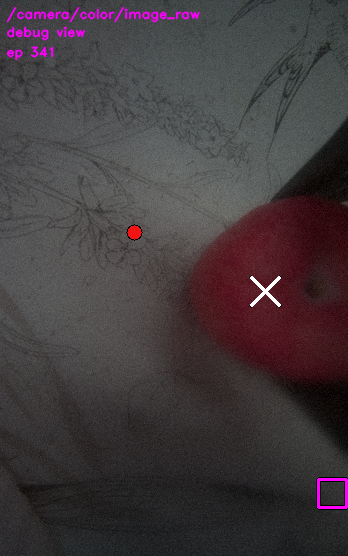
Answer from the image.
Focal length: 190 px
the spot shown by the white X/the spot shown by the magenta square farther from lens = the spot shown by the magenta square
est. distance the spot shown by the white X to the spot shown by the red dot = 8.1 cm
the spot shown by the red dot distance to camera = 11.7 cm
